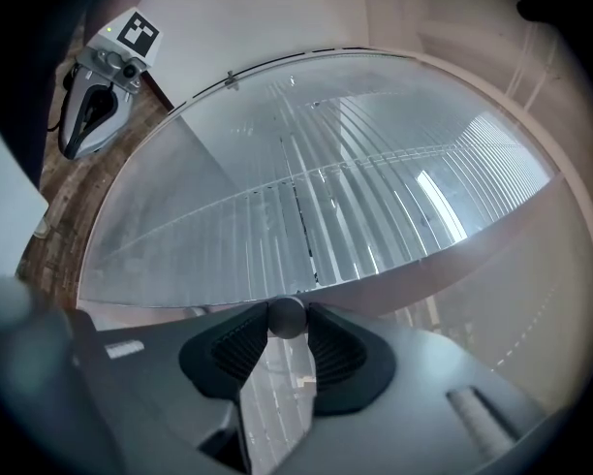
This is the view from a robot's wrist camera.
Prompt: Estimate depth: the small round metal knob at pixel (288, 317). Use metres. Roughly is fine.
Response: 0.11 m

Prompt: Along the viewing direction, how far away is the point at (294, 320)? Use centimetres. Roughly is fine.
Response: 11 cm

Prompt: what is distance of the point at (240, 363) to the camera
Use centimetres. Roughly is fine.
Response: 7 cm

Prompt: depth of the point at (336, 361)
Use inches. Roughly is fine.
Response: 3 in

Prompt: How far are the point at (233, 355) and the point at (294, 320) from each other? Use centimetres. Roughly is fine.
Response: 5 cm

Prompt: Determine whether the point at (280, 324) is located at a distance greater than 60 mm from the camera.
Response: yes

